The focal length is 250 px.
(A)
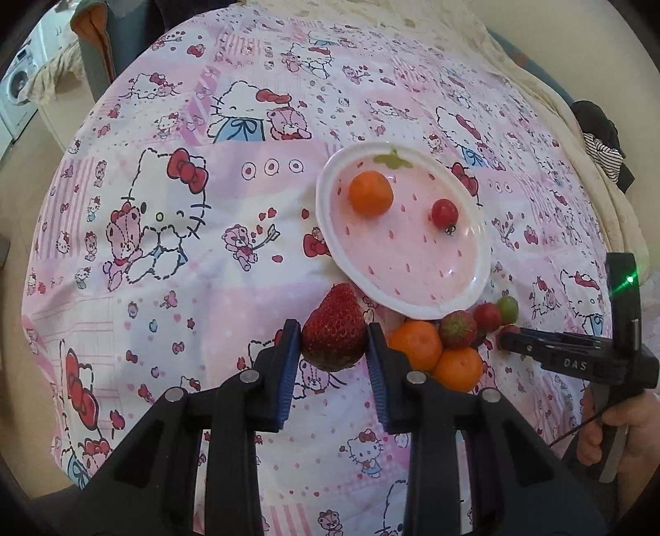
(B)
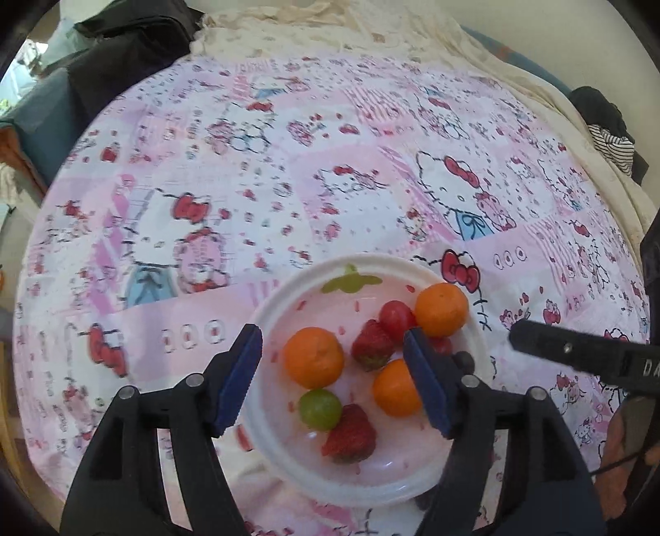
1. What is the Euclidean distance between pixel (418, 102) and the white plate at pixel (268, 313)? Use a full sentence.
Going straight from pixel (418, 102) to the white plate at pixel (268, 313) covers 42.8 cm.
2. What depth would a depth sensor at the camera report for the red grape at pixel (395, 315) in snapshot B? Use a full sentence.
The depth of the red grape at pixel (395, 315) in snapshot B is 18.7 cm.
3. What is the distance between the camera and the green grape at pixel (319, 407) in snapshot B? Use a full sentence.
The green grape at pixel (319, 407) in snapshot B is at a depth of 14.6 cm.
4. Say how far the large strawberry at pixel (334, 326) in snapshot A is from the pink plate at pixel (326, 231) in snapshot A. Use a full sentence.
A string stretched from the large strawberry at pixel (334, 326) in snapshot A to the pink plate at pixel (326, 231) in snapshot A would measure 10.7 cm.
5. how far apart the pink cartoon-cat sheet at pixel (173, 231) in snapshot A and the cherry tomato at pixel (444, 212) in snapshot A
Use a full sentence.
The estimated distance from the cherry tomato at pixel (444, 212) in snapshot A to the pink cartoon-cat sheet at pixel (173, 231) in snapshot A is 26.2 cm.
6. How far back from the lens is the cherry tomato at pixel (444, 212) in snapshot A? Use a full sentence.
The cherry tomato at pixel (444, 212) in snapshot A has a depth from the camera of 24.9 cm.
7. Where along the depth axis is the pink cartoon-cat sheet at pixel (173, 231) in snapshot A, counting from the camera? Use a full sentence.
The camera depth at the pink cartoon-cat sheet at pixel (173, 231) in snapshot A is 18.0 cm.
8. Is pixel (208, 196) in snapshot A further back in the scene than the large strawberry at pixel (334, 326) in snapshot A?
Yes
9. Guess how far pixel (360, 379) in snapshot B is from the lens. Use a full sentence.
In camera coordinates, pixel (360, 379) in snapshot B has a depth of 18.2 cm.
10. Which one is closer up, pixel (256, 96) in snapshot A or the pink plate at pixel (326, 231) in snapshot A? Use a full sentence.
Comparing how far pixel (256, 96) in snapshot A and the pink plate at pixel (326, 231) in snapshot A are from the camera, the nearer is the pink plate at pixel (326, 231) in snapshot A.
